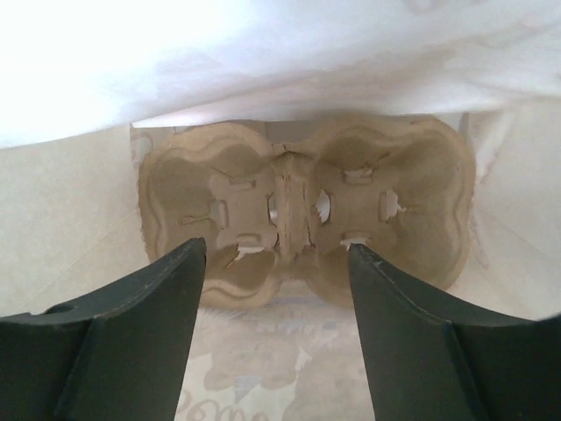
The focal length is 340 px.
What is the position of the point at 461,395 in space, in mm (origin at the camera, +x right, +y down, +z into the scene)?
(33, 34, 62)

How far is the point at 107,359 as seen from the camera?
67mm

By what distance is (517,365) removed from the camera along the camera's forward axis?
0.049 meters

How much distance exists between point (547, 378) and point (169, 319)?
0.092m

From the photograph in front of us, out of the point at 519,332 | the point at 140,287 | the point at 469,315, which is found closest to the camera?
the point at 519,332

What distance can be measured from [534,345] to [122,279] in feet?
0.315

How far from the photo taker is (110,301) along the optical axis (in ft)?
0.268

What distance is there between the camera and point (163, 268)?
0.108 meters

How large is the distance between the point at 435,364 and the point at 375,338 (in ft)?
0.139

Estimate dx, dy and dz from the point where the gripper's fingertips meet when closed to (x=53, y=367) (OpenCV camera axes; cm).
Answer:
(-3.4, 0.8, -9.4)

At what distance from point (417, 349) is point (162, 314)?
0.068 m

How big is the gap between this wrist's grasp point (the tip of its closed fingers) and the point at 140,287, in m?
0.067

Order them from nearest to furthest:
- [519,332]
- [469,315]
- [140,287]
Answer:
[519,332] → [469,315] → [140,287]

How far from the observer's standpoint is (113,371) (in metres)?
0.070

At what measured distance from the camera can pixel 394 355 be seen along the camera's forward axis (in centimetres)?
9.0

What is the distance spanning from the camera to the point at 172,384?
0.108 m

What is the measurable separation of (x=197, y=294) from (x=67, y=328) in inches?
3.28

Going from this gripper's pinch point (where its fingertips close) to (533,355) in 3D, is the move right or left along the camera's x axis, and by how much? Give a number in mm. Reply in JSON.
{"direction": "right", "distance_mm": 37}

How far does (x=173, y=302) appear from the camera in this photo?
0.353 ft

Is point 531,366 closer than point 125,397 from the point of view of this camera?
Yes

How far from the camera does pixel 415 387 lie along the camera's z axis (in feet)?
0.251

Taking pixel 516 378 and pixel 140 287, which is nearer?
pixel 516 378

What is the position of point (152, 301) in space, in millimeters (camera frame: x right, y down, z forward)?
(-34, 24, 90)

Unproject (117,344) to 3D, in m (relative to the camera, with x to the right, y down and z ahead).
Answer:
(-0.034, 0.028, 0.071)

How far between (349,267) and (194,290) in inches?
2.56

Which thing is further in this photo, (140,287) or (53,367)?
(140,287)
